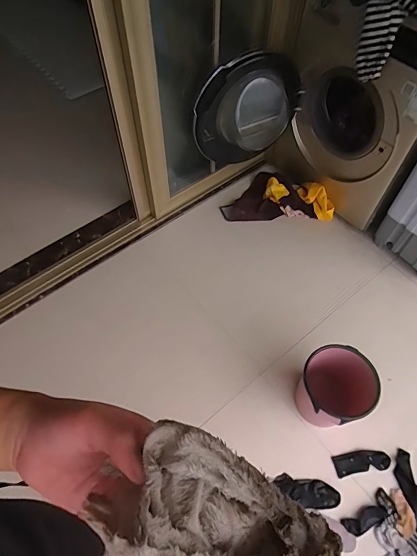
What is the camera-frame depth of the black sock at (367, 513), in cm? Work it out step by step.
Edges: (348, 531), (389, 497)
Real size parallel to the image plane ~ 16.5 cm
Size in pixels = sqrt((389 - 348)**2 + (531 - 497)**2) = 53 px
Focal length ~ 370 px
Distance = focal length * real size / size in pixels = 370 * 16.5 / 53 = 115.2 cm
